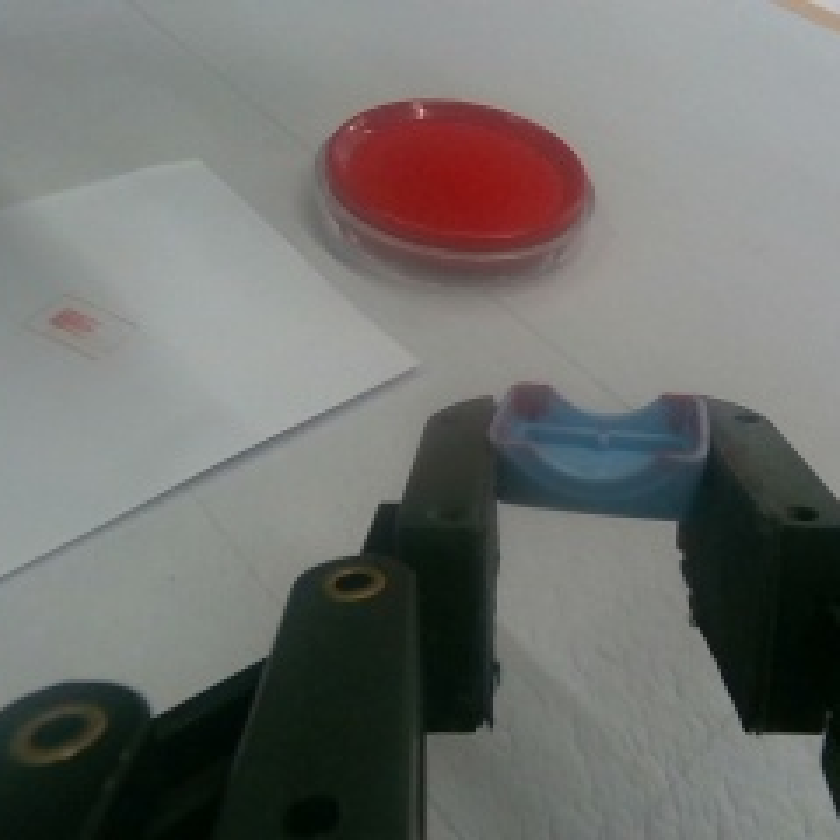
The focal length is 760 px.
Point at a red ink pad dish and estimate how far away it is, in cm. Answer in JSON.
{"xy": [456, 187], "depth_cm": 21.1}
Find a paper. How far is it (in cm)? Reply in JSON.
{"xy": [47, 358], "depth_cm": 16.3}
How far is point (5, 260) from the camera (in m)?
0.182
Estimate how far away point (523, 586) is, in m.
0.145
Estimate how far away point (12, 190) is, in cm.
20.1
